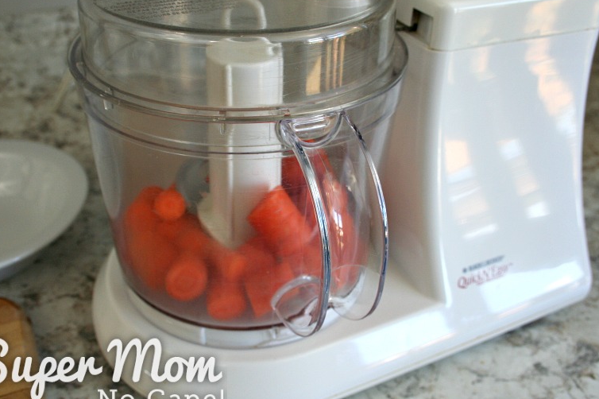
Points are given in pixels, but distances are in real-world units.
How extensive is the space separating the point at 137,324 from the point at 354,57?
0.85 feet

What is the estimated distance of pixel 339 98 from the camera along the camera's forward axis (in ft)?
1.38

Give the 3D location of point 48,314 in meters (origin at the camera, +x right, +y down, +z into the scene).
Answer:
(-0.22, 0.10, 0.56)

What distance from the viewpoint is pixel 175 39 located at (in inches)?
15.1

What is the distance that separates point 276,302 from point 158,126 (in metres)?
0.15

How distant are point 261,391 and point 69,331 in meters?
0.19

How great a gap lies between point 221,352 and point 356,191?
16 cm

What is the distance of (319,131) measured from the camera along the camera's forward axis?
397 millimetres

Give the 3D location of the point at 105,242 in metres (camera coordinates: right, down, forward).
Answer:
(-0.20, 0.04, 0.64)

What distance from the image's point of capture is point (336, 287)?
1.50 ft

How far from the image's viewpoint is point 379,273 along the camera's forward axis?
0.43 metres

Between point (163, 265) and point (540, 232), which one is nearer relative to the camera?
point (163, 265)

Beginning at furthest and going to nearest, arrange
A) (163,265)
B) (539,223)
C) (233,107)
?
(539,223), (163,265), (233,107)

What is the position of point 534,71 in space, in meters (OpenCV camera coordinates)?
(0.18, -0.10, 0.50)

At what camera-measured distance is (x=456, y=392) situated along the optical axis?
508 mm

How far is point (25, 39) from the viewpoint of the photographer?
2.62 ft

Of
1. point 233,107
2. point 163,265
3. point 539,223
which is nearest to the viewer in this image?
point 233,107

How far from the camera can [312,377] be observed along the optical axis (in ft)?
1.54

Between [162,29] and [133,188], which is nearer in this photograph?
[162,29]

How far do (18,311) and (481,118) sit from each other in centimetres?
40

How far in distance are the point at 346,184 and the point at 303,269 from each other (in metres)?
0.07

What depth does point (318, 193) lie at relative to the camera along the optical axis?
37 cm

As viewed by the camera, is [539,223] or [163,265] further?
[539,223]
